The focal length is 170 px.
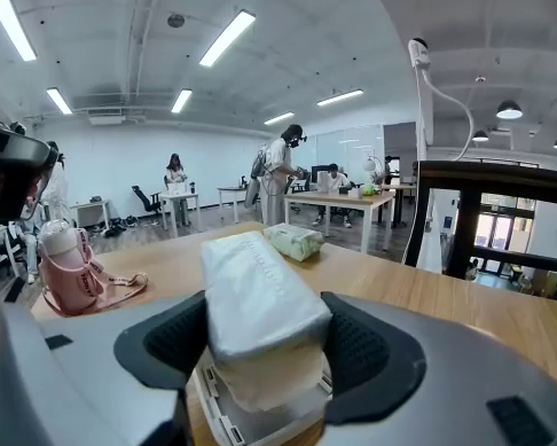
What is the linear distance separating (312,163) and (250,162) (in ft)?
7.151

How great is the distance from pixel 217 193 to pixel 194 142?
1759 millimetres

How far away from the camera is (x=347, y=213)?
10.735ft

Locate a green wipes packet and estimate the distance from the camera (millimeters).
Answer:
[292, 242], 443 millimeters

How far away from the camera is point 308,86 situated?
13.666ft

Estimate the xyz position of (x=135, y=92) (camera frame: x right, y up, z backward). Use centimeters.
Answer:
(-344.0, 316.2, -276.4)

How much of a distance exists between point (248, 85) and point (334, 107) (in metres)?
2.556

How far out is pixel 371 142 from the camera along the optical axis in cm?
406.6

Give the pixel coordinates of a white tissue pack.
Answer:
(258,296)

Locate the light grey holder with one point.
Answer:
(241, 432)

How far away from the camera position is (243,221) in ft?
12.581

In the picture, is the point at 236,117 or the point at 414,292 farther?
the point at 236,117

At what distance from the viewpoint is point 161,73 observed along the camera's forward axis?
2605 millimetres

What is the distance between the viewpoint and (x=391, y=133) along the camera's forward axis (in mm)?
3730

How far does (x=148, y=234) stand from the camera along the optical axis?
297.6 centimetres

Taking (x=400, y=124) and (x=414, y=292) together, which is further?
(x=400, y=124)

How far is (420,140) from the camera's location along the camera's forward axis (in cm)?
332.1

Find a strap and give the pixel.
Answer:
(86,281)

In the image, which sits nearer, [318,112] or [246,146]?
[318,112]

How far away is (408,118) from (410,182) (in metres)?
1.575

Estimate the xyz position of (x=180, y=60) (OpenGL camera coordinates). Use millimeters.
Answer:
(-1961, 3330, -2376)
